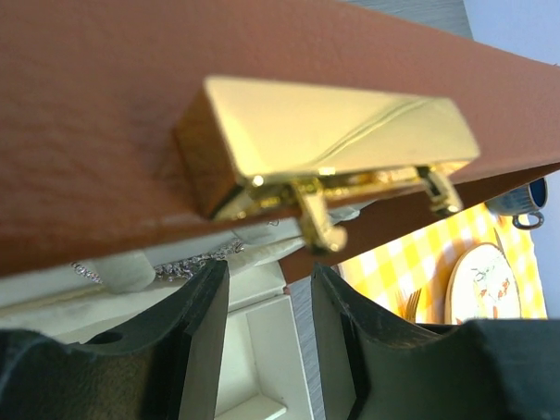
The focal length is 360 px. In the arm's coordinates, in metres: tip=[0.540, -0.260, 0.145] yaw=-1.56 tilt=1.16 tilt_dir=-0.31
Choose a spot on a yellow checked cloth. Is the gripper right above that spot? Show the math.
Yellow checked cloth: pixel (418, 259)
Going straight down, the gripper lands at: (167, 277)
Offset right in the picture ≈ 0.292 m
Offset up in the picture ≈ 0.025 m
Picture right, in the arm's axes = (cos(yaw), sin(yaw)) = (cos(-1.56), sin(-1.56)) = (0.011, -1.000)
Picture up, in the arm's axes = (-sin(yaw), cos(yaw)) = (1.000, 0.011)
Move = offset right × picture right + offset up × picture up = 0.292 × (0.011, -1.000) + 0.025 × (1.000, 0.011) = (0.028, -0.292) m
New position = tip + move = (0.540, -0.260) + (0.028, -0.292) = (0.568, -0.552) m
Length of the move = √(0.028² + (-0.292)²) = 0.293 m
Lined up (within 0.02 m)? 0.293 ≥ 0.02, so no
